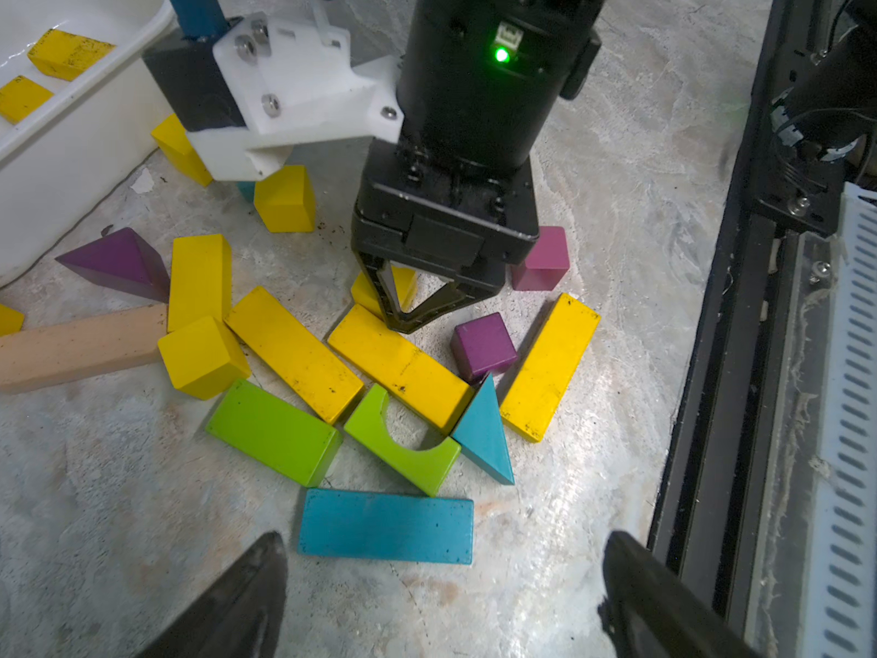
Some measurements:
(1) Need the left-right offset of the teal bar at <386, 524> wrt the fingertips. Answer in a sentence.
Solution: In the left-right direction, the teal bar at <386, 524> is displaced from the claw by 1.2 inches to the left.
(2) Would the gripper have to move left or right to meet the teal wedge? Answer in a sentence.
Solution: With respect to the fingers, the teal wedge is located on the right.
(3) How far forward must the end effector still travel before its fingertips come level with the tan bar at <76, 346>? Answer in a sentence.
Solution: The gripper's remaining advance to be level with the tan bar at <76, 346> is 4.8 inches.
(4) How far is the teal bar at <386, 524> in front of your fingers, counting only the direction they point? Answer in a sentence.
Solution: Along the gripper's pointing direction, the teal bar at <386, 524> lies ahead of the fingertips by 2.7 inches.
(5) side-to-side offset of the tan bar at <76, 346> from fingertips
Answer in a sentence.
Solution: The left/right displacement of the tan bar at <76, 346> relative to the tool tip is 8.2 inches to the left.
(6) How far ahead along the tool axis is the teal wedge from the TCP? Answer in a sentence.
Solution: The along-axis distance from the fingertips to the teal wedge works out to 3.6 inches.
